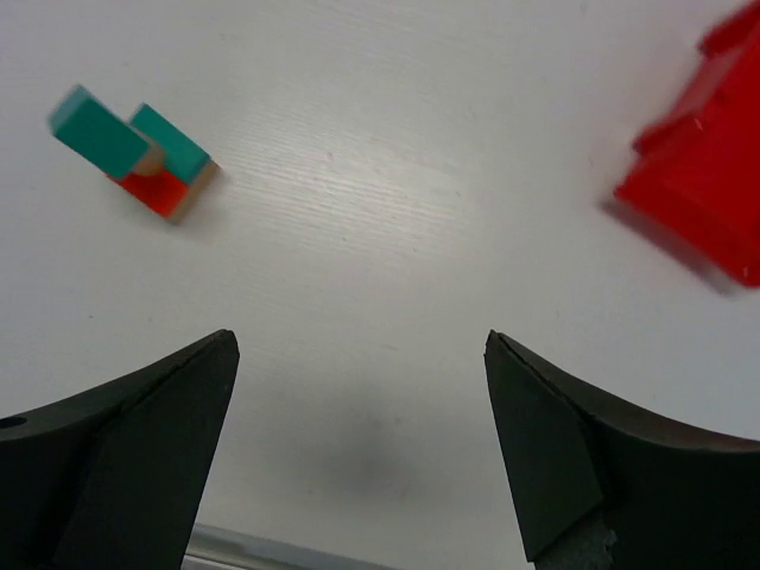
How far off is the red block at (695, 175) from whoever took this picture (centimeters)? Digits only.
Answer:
34
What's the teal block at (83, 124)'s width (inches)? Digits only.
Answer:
1
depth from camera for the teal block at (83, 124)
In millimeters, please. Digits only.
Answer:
226
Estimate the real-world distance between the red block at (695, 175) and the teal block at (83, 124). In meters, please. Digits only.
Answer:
0.39
